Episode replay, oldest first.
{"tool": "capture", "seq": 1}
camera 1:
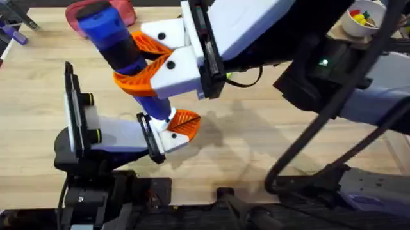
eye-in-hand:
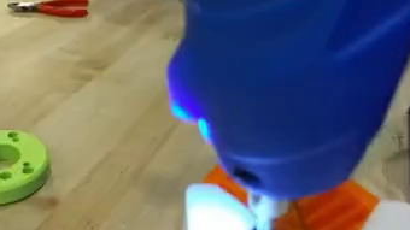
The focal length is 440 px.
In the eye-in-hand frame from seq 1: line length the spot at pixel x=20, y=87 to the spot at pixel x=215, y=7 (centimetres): 50
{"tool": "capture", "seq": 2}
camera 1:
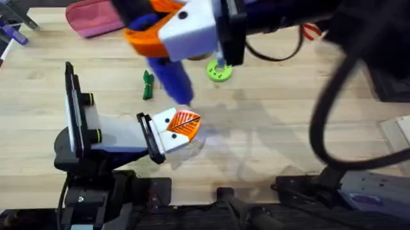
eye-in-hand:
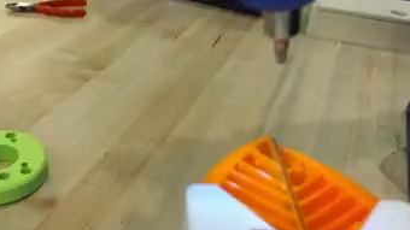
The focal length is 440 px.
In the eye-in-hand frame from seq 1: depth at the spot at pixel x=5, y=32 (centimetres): 64
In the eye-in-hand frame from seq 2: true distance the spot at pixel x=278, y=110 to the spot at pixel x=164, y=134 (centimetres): 15
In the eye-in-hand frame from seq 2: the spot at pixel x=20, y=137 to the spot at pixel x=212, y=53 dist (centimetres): 33
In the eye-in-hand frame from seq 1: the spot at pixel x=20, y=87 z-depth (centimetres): 52
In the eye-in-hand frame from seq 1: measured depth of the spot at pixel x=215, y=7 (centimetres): 8
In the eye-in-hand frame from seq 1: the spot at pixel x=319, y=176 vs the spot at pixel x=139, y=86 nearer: spot at pixel x=319, y=176
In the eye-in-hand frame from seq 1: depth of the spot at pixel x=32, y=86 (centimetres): 53
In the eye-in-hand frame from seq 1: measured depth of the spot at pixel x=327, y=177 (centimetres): 10
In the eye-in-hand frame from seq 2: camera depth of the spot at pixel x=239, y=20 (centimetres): 78
